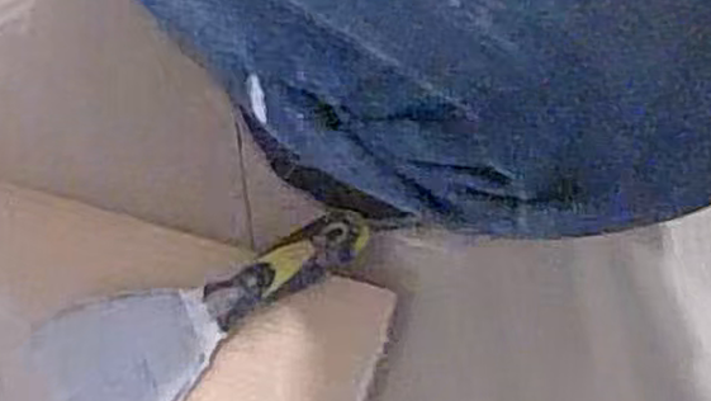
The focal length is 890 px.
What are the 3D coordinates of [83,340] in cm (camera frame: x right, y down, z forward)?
(-15.9, 8.2, 55.6)

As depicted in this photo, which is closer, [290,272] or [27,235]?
[290,272]

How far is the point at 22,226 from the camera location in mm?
584

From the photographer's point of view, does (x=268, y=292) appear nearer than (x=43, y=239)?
Yes

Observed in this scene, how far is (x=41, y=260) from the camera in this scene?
22.72 inches

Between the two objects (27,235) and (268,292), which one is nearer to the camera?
(268,292)

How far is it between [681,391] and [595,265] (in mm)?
90

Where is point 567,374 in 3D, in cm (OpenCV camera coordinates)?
(12.8, 10.5, 53.8)

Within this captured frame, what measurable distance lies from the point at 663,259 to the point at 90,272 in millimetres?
356

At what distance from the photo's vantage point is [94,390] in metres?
0.544

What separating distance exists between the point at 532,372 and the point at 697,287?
0.384 ft

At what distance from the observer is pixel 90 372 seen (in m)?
0.548

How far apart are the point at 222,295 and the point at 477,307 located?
15.2cm

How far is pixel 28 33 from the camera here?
658 millimetres

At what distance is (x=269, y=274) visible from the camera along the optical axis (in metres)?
0.530

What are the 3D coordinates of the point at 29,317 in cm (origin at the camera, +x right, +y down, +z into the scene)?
(-19.2, 6.9, 56.4)

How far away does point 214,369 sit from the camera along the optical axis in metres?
0.532

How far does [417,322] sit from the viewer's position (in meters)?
0.543

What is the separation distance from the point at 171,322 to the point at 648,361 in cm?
28.6

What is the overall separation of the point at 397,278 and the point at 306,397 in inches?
3.41

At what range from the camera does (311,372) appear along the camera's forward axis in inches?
20.84
